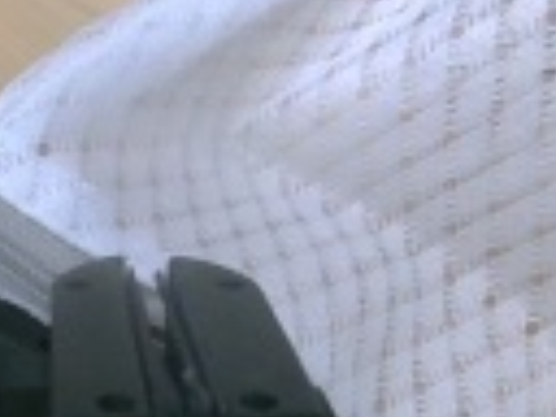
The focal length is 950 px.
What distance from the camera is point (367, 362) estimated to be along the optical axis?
16.6 centimetres

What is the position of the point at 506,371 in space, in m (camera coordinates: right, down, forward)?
(0.035, 0.026, 0.162)

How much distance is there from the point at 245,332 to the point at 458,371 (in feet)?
0.273

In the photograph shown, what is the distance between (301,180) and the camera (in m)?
0.170

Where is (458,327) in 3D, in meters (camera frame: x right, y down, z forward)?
(0.029, 0.020, 0.166)

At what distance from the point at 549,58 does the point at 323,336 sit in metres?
0.056

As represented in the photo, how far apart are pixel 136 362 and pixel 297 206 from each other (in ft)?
0.291

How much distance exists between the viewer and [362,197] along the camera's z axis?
171 mm

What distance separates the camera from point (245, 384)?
0.078 m

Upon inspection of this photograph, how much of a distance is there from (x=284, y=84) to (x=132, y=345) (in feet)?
0.295

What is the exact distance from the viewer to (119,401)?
0.249 feet

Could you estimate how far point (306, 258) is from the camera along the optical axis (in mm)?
165

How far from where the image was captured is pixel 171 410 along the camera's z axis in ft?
0.274

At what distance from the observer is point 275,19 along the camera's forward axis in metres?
0.156

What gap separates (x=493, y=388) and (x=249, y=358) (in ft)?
0.288

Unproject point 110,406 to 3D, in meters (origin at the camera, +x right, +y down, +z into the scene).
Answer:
(-0.014, 0.016, 0.076)

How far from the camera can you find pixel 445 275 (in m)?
0.168
